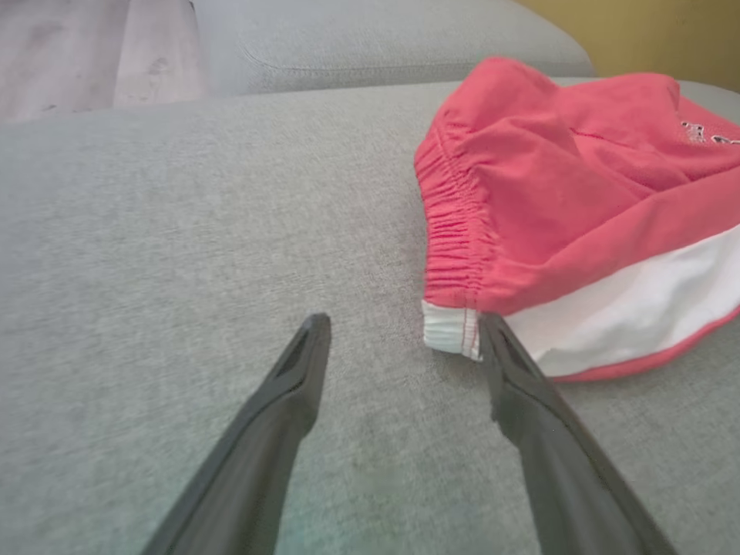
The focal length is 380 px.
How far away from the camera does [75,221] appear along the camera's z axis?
173mm

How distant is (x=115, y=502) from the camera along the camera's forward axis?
0.335ft

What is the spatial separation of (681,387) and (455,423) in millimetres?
93

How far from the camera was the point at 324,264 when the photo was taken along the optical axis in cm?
16.0

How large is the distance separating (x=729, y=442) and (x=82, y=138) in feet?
1.132

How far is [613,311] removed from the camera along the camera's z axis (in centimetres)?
12.1

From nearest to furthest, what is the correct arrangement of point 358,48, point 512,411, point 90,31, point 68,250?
point 512,411 < point 68,250 < point 358,48 < point 90,31

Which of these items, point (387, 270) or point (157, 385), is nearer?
point (157, 385)

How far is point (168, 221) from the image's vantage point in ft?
0.572

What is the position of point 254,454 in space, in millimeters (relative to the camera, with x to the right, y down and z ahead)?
(-20, 31, 67)

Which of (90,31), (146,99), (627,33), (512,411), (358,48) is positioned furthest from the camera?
(90,31)

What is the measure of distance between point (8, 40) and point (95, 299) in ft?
5.879

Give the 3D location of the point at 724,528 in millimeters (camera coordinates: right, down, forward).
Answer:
(114, 81, 103)

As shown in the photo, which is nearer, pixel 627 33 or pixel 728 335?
pixel 728 335

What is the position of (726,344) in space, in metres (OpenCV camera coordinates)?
(0.154, 0.029, 0.145)

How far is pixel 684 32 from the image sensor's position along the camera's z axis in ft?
1.676

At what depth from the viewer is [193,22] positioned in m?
1.503

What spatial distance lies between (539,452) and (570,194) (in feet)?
0.322

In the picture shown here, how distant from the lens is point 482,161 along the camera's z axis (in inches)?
5.28

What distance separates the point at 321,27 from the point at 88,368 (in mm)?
482

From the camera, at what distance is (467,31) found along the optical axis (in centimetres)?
51.5

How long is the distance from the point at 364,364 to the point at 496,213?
71 millimetres
